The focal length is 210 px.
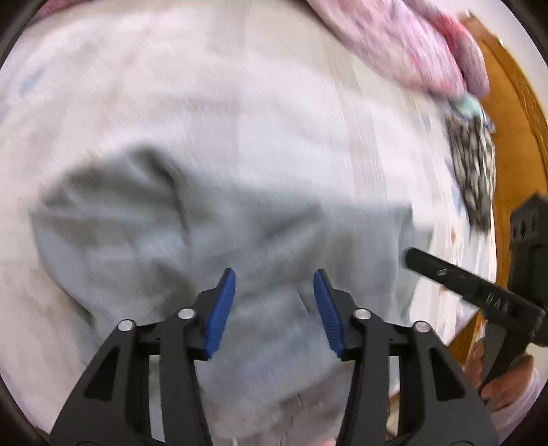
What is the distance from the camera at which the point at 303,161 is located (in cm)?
23.0

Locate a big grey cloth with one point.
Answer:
(212, 233)

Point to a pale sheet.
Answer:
(171, 85)

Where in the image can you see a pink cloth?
[411, 45]
